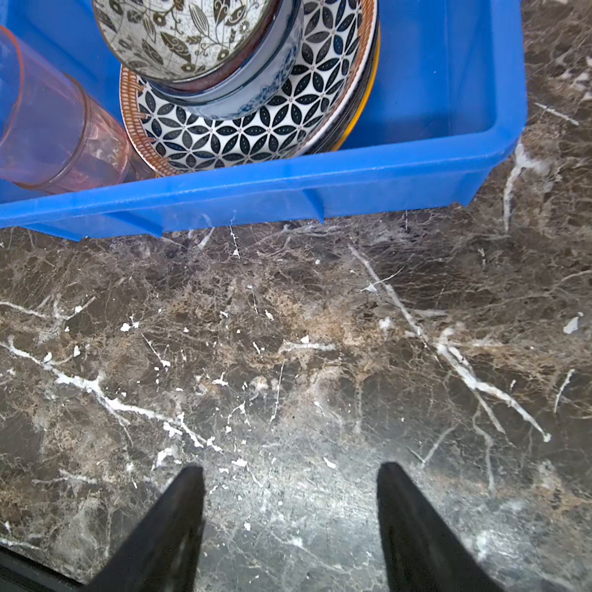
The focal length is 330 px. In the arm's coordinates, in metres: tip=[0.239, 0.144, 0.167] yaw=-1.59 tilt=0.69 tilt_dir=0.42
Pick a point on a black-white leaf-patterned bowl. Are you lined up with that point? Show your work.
Black-white leaf-patterned bowl: pixel (181, 142)
Where the gripper would land if lowered vertically: (359, 399)
Error right in the image ≈ -0.131 m
Error up in the image ≈ 0.189 m
Image right, in the arm's axes = (cos(yaw), sin(yaw)) = (cos(-1.59), sin(-1.59)) = (-0.019, -1.000)
Image up, in the arm's axes = (-sin(yaw), cos(yaw)) = (1.000, -0.019)
Move = error right · image right + error up · image up = -0.131 · (-0.019, -1.000) + 0.189 · (1.000, -0.019) = (0.191, 0.127) m
Goal = tip + move = (0.239, 0.144) + (0.191, 0.127) = (0.430, 0.271) m
Distance to move = √(0.191² + 0.127²) = 0.229 m
Lined up (within 0.02 m)? 0.229 ≥ 0.02, so no
